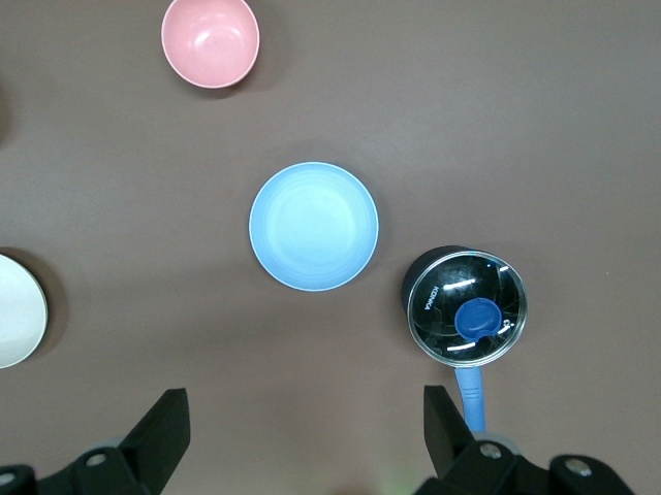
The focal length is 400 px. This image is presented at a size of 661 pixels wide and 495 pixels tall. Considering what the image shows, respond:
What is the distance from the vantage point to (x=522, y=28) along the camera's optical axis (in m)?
0.59

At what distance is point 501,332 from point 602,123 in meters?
0.36

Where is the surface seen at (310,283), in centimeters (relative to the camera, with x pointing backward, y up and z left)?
(-63.4, -5.4, 3.6)

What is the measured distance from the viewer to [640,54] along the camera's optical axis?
594mm

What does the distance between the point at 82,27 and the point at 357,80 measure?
0.43 m

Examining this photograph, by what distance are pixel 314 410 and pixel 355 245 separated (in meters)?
0.29

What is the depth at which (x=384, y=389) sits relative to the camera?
0.68 meters

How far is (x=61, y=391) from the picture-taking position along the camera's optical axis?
680mm

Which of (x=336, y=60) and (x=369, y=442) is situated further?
(x=369, y=442)

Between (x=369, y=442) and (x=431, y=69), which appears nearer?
(x=431, y=69)

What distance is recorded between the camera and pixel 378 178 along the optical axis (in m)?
0.63

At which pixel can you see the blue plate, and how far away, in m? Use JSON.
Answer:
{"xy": [313, 227], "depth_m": 0.636}

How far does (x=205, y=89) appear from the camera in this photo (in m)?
0.61

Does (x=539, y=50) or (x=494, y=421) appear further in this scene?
(x=494, y=421)

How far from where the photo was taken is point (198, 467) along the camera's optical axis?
0.70 meters

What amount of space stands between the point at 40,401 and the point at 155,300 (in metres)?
0.28

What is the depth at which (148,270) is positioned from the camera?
2.143 ft

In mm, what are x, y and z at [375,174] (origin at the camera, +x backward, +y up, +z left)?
(-629, 117, -66)
